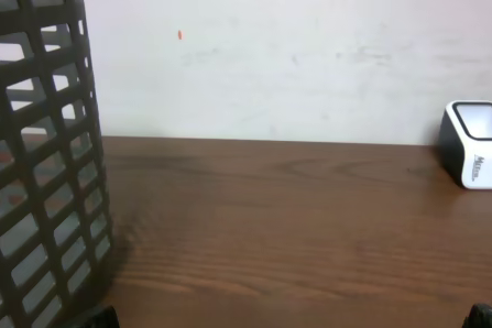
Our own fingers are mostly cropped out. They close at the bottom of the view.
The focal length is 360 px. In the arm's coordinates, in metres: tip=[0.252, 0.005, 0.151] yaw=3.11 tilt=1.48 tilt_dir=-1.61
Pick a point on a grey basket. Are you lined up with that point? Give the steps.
Grey basket: pixel (3, 179)
Spot straight below the gripper: below the picture
Gap right in the picture ≈ -0.149 m
Gap up in the picture ≈ 0.101 m
Picture right, in the arm's axes = (cos(yaw), sin(yaw)) = (cos(3.11), sin(3.11)) = (-1.000, 0.032)
Picture up, in the arm's axes = (-sin(yaw), cos(yaw)) = (-0.032, -1.000)
Move = gap right × picture right + gap up × picture up = -0.149 × (-1.000, 0.032) + 0.101 × (-0.032, -1.000) = (0.146, -0.106) m
Target = tip + move = (0.252, 0.005) + (0.146, -0.106) = (0.398, -0.101) m
Length of the move = √(0.146² + (-0.106)²) = 0.180 m
Lined up (within 0.02 m)? 0.180 ≥ 0.02, so no
